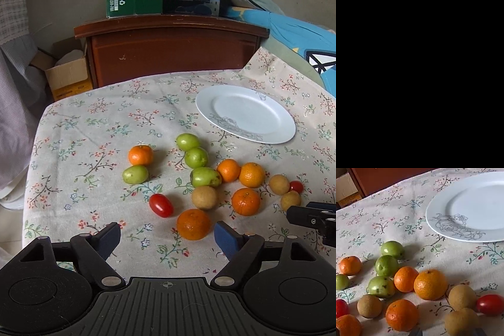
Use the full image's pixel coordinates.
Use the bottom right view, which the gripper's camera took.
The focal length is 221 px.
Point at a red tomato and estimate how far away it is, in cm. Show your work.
Position in the image: (491, 305)
Opposite edges: (490, 316), (492, 294)
Apparent size = √((492 − 490)² + (316 − 294)²) = 22 px
Real size ≈ 2.0 cm
Distance = focal length × real size ÷ apparent size = 221 × 2.0 ÷ 22 = 20.1 cm
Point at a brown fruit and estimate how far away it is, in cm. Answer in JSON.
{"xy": [461, 323], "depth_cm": 18.1}
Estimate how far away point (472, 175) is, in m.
0.396
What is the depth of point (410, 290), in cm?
24.4
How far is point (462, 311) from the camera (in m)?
0.186
